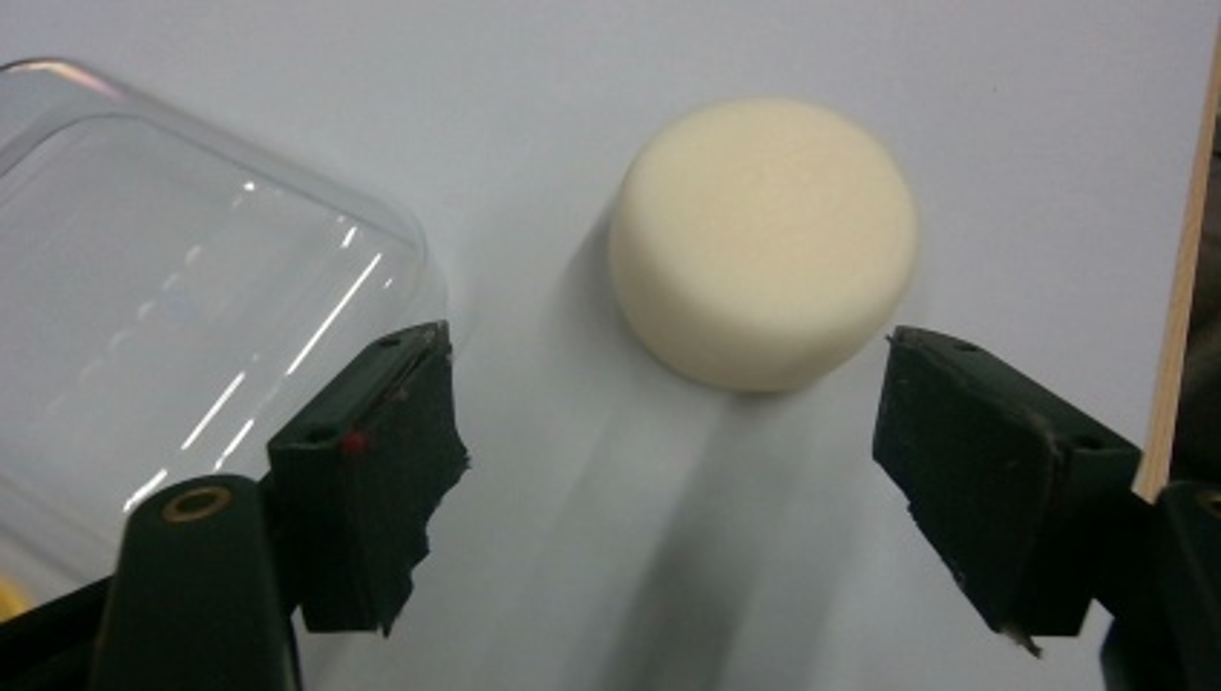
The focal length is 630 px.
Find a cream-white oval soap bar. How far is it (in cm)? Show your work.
Position in the image: (764, 220)
Edge pixels: (611, 244), (917, 244)
Size in the image = 917 − 611 = 306 px
Actual size ≈ 6.3 cm
Depth = focal length × actual size / size in the image = 630 × 6.3 / 306 = 13.0 cm
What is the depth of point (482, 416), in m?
0.15
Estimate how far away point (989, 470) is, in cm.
7.4
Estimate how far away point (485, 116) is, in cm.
18.6
